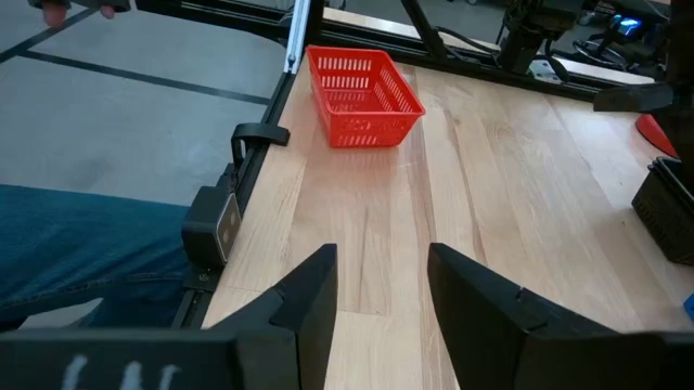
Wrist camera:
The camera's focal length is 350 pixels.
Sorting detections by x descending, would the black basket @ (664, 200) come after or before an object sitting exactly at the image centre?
before
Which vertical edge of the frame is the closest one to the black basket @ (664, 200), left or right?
right
